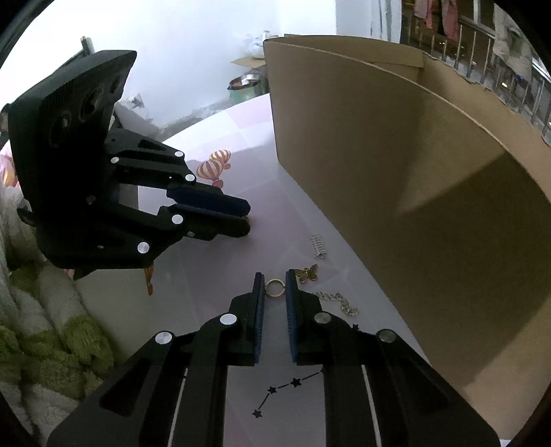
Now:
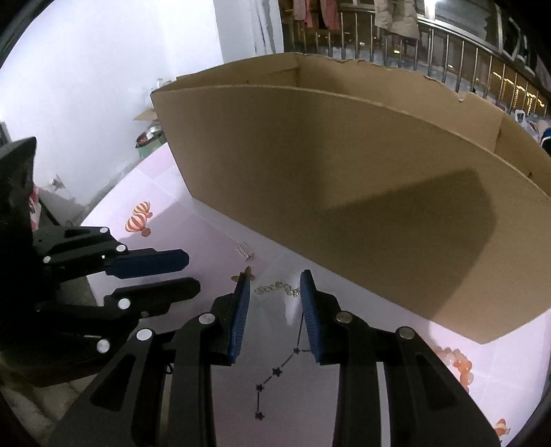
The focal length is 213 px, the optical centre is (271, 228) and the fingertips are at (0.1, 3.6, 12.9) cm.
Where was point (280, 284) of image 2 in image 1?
[340, 298]
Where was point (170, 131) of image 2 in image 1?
[277, 83]
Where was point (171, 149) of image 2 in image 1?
[272, 102]
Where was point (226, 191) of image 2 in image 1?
[315, 168]
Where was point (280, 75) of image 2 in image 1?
[403, 69]
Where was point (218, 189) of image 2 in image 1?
[309, 163]
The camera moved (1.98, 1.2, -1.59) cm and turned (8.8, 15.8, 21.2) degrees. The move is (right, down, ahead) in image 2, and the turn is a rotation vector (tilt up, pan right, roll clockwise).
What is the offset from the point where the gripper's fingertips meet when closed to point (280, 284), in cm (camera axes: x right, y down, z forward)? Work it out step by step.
In image 1: (340, 298)
Lens distortion: too large to triangulate
Estimated depth: about 14.3 cm
Right of the camera = (x - centre x) * depth / focal length = (280 - 271) * 14.3 / 213 = 0.6 cm
Down from the camera = (y - centre y) * depth / focal length = (284 - 228) * 14.3 / 213 = 3.8 cm
Offset = (right, down, depth) - fingertips = (0.6, 3.8, 14.3) - (0.1, 3.6, 12.9) = (0.5, 0.2, 1.4) cm
If I closed now, would that point be between the fingertips? maybe
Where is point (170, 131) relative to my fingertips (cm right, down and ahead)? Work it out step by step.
In image 1: (277, 83)
Lens distortion: too large to triangulate
Estimated depth: about 13.8 cm
Right of the camera: about -7.8 cm
Down from the camera: about -7.5 cm
Offset = (right, down, depth) - fingertips = (-7.8, -7.5, 13.8) - (0.1, 3.6, 12.9) = (-7.9, -11.1, 0.9) cm
If I closed now, would that point be between the fingertips? no
